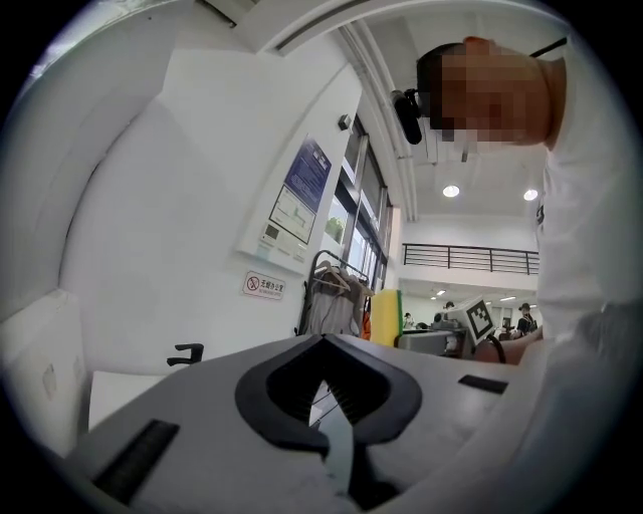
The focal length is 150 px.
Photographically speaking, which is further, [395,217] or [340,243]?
[395,217]

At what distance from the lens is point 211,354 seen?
1.590 feet

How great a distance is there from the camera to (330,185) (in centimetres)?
105.2

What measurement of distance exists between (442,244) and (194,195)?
468.5 centimetres

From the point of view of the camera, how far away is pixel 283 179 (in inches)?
28.89

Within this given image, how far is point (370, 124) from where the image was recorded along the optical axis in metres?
2.267

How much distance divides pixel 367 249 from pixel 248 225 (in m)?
2.331

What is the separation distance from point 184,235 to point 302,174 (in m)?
0.698

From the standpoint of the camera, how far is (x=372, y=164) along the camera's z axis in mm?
2743

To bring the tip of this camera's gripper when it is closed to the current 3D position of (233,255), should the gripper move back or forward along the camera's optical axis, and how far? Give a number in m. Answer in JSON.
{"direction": "forward", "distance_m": 0.469}

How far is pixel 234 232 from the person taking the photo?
1.885 ft

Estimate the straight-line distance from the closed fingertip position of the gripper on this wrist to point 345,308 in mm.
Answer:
967

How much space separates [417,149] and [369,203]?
71.39 inches

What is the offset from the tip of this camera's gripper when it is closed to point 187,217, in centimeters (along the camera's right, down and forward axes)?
(-48.9, -19.2, 31.2)

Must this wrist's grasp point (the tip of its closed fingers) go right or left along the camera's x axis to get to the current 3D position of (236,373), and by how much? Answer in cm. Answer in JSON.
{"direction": "left", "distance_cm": 4.6}

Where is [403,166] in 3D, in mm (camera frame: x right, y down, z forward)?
(1775, -2003, 2834)

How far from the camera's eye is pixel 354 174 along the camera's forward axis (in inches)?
84.83

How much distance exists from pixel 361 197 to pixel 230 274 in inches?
81.12

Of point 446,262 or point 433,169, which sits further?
point 446,262

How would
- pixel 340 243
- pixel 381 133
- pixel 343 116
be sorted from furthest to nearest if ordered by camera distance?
pixel 381 133, pixel 340 243, pixel 343 116

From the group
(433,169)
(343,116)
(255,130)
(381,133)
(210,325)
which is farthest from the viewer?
(433,169)

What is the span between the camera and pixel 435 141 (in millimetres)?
2198

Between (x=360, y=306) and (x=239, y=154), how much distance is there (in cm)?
112.6

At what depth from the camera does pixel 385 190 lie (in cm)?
334.3

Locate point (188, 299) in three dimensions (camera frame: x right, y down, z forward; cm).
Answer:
(-49.3, 15.9, 43.5)

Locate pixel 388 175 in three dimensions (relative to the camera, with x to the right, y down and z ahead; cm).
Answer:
(149.2, -186.5, 307.2)

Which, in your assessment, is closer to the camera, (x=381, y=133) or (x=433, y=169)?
(x=381, y=133)
